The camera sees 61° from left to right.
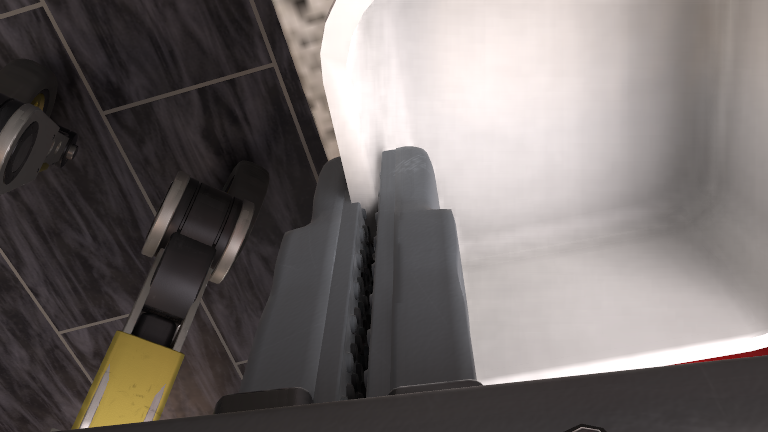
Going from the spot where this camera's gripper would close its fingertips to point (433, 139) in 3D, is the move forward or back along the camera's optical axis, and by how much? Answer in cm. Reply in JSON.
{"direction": "forward", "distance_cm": 2.2}

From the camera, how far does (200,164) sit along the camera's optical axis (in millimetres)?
1176

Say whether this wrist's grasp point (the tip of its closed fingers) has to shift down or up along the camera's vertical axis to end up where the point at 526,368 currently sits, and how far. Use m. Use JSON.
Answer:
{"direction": "down", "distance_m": 0.042}

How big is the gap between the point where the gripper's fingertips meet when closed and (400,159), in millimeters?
15

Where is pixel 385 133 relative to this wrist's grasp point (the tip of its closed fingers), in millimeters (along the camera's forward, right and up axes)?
(13, 1, 15)

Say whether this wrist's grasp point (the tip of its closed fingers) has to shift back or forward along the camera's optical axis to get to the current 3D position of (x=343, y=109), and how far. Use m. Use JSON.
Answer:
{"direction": "back", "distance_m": 0.034}

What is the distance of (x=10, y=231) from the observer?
1.227 metres

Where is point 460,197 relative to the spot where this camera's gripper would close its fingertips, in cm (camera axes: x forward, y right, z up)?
(3.1, 2.2, -0.1)

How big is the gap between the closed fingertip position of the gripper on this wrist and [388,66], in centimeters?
3.2

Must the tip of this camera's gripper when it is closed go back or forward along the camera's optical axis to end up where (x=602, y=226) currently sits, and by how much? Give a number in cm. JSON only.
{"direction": "forward", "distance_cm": 3.7}

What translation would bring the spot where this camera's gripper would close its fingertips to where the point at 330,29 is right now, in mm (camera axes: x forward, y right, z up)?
(-41, -8, 25)

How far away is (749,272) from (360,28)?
113 mm

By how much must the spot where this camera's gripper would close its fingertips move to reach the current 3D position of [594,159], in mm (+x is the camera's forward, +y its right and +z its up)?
(27, 58, 9)

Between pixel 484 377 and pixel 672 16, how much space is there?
0.325ft

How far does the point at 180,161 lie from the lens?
3.844 ft

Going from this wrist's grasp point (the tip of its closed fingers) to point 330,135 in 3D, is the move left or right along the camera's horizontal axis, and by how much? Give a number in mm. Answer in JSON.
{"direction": "left", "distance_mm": 24}

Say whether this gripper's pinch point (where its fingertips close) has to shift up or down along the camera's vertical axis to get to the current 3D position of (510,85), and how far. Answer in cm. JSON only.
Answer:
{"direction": "up", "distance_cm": 2.7}

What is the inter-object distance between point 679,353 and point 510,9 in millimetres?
91

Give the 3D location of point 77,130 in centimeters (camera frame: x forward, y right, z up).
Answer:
(113.2, -52.7, 14.7)

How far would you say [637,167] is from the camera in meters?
0.182
